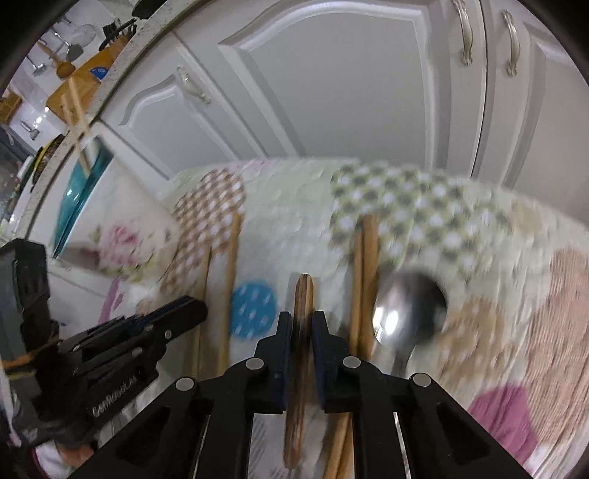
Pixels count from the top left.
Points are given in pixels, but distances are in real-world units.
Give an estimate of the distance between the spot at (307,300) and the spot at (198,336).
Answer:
Around 93mm.
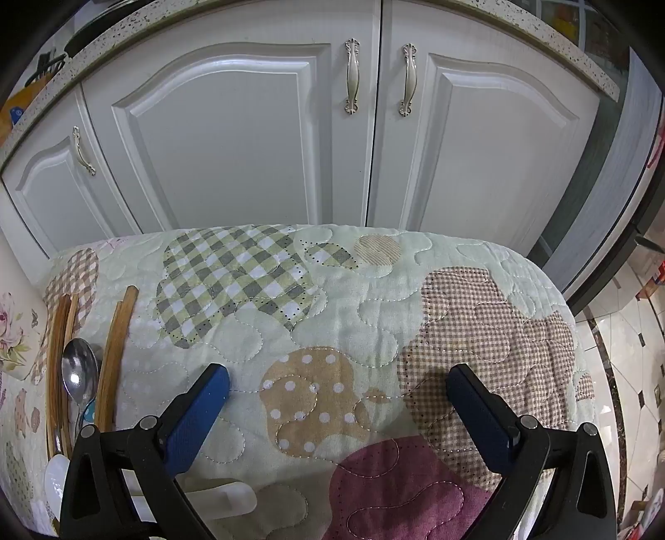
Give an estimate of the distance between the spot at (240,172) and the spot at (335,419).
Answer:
Around 362mm.
